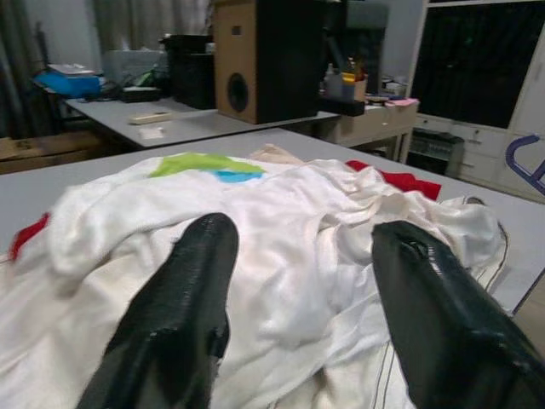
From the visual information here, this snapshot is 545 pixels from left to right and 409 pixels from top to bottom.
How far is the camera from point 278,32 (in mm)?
944

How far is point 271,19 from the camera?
91.7 cm

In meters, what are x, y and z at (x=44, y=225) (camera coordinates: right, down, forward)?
(-0.233, 0.020, 0.346)

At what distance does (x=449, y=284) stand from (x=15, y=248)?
0.402 metres

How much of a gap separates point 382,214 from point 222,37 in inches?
35.35

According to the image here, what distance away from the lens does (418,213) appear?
0.369 metres

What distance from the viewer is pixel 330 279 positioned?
0.255 metres

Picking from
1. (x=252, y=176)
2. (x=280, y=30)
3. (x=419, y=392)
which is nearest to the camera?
(x=419, y=392)

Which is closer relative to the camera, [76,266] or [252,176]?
[76,266]

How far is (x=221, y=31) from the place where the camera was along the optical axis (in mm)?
1022

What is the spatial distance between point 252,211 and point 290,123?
0.812m

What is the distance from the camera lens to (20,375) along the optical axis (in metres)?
0.211

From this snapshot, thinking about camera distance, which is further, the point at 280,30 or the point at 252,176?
the point at 280,30

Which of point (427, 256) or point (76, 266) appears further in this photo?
point (76, 266)

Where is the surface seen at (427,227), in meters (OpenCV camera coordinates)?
(0.159, 0.023, 0.360)

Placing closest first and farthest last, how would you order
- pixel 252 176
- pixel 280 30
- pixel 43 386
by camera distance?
pixel 43 386
pixel 252 176
pixel 280 30

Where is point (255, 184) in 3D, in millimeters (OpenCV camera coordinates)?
(-21, -22, 374)

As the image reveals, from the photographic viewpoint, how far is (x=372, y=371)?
0.239m

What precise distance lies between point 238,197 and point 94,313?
15.7 cm

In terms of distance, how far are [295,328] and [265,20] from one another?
0.883m

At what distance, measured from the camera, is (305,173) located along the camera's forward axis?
385 mm

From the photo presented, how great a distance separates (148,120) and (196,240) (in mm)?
994

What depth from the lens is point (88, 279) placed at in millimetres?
226
